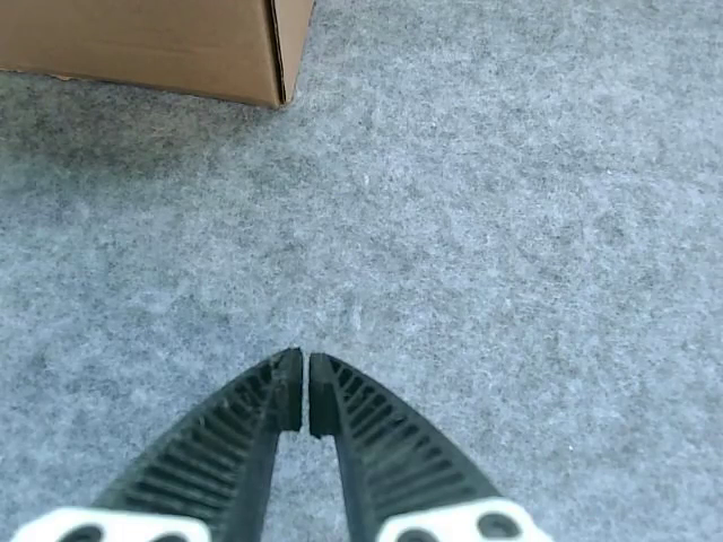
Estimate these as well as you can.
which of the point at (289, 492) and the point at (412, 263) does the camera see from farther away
point at (412, 263)
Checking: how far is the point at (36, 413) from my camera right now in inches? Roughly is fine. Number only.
6
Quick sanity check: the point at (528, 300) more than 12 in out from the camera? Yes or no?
no
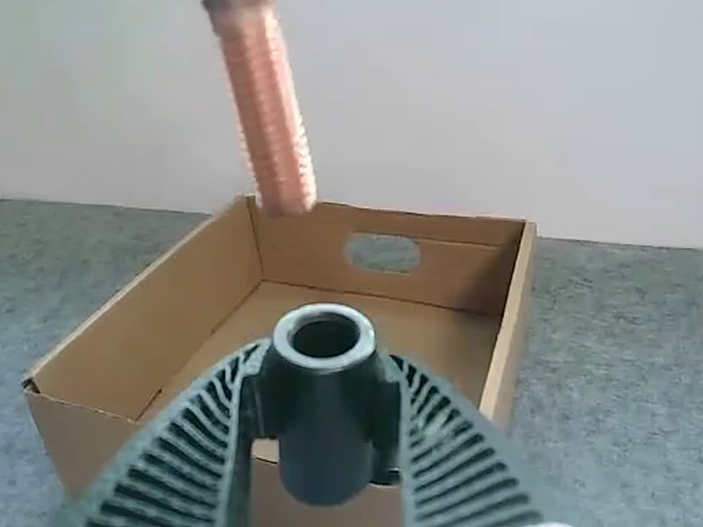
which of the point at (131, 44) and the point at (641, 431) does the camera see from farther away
point at (131, 44)
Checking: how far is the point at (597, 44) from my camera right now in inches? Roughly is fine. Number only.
14
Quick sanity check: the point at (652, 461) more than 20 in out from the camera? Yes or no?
no
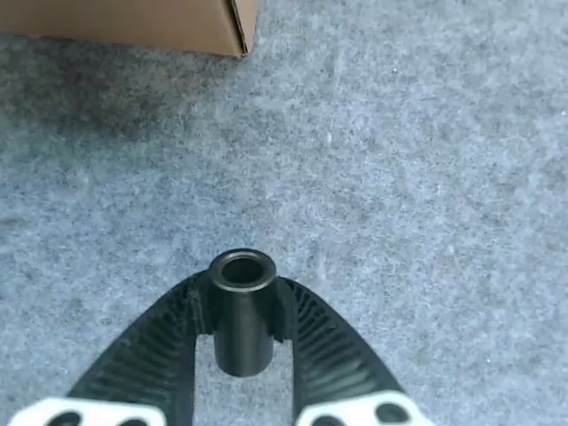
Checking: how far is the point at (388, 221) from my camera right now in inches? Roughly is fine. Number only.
6
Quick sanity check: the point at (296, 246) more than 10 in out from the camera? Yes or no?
no
